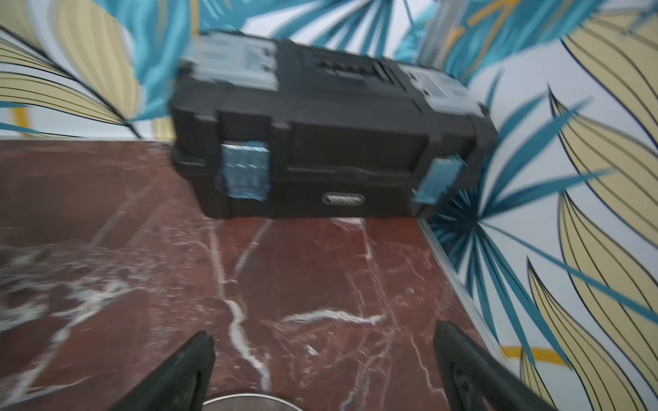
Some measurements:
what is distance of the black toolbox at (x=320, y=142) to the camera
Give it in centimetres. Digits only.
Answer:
25.9
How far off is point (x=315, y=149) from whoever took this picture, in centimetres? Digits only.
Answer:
26.3
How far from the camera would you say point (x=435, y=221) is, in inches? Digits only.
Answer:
18.3
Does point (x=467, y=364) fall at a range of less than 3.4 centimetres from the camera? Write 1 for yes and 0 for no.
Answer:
0
